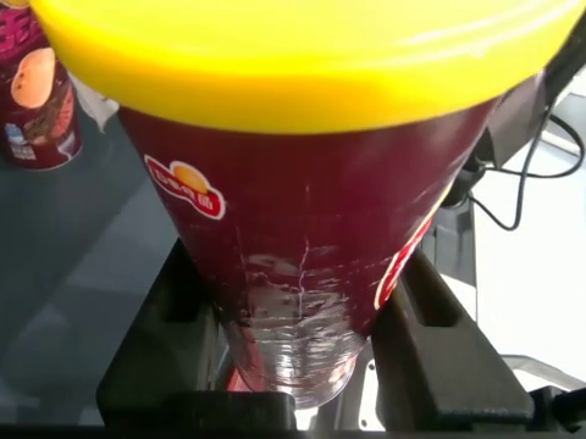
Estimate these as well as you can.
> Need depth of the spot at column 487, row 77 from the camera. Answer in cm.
Around 4.1 centimeters.
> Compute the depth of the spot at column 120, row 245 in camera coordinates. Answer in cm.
Around 29.9 centimeters.
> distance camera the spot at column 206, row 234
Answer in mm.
Around 61 millimeters.
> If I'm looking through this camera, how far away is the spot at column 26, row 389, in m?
Around 0.226 meters.
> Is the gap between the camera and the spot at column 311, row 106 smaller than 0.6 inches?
Nope.
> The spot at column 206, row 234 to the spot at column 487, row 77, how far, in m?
Around 0.042 meters.
